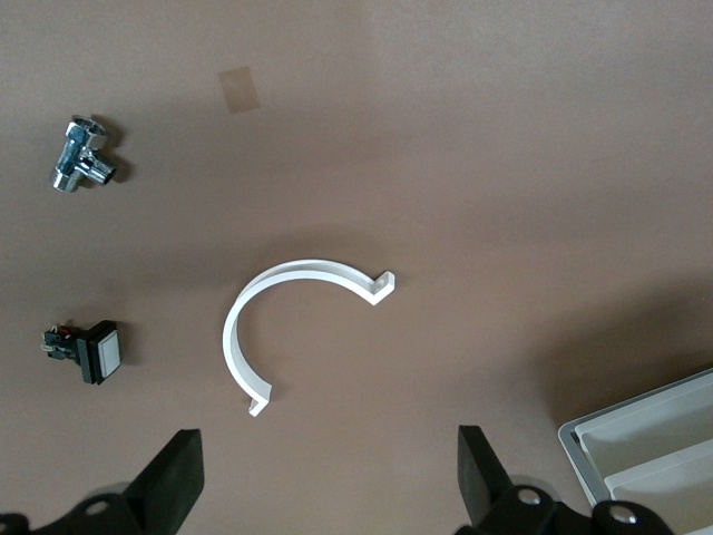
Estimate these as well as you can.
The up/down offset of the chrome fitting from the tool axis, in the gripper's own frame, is 13.6 centimetres up.
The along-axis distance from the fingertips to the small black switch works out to 21.2 centimetres.
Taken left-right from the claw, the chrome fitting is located 19.9 centimetres left.
